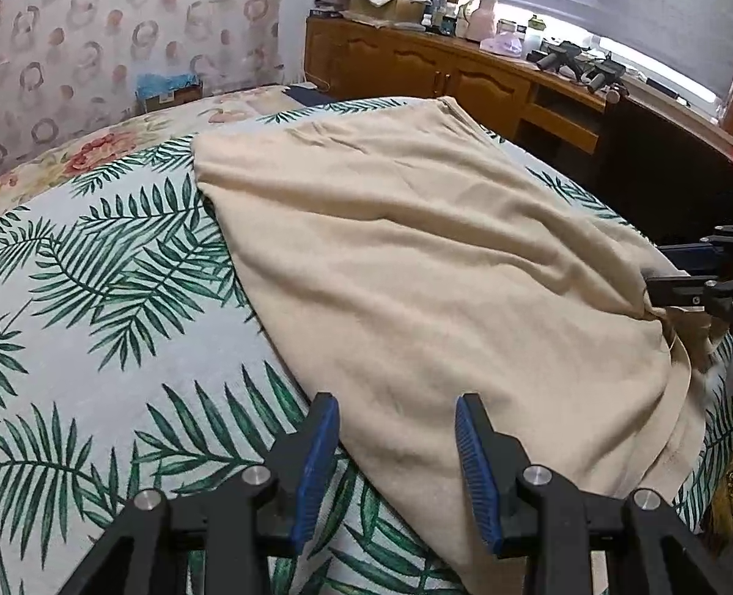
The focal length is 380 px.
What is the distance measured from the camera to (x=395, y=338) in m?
0.15

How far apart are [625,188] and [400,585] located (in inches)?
31.03

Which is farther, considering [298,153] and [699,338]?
[298,153]

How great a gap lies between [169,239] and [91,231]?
0.253 feet

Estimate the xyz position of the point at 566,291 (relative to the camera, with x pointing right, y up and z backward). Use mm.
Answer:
(108, 4, -183)

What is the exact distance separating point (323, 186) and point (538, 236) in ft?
0.42

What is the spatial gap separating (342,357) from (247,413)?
0.157 ft

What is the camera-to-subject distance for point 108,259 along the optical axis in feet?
0.67

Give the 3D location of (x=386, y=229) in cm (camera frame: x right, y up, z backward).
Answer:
(1.0, 3.6, -19.6)

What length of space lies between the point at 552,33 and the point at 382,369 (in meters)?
1.80

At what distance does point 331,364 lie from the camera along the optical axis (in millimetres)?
152

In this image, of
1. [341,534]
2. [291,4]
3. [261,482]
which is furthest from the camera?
[291,4]

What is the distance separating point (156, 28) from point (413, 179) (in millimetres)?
1990

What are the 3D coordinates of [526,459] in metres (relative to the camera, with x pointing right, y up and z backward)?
(0.041, -0.042, -0.084)

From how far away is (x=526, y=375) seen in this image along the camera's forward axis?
14.2 centimetres

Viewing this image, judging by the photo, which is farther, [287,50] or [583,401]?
[287,50]

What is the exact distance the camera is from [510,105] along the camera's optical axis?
1124mm

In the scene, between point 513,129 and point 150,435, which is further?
point 513,129

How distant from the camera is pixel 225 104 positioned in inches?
45.63

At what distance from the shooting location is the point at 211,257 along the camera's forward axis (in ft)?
0.69

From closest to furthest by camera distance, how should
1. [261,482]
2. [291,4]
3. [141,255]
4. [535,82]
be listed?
[261,482]
[141,255]
[535,82]
[291,4]

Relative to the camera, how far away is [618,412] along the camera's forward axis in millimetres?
132

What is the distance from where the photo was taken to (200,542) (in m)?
0.07
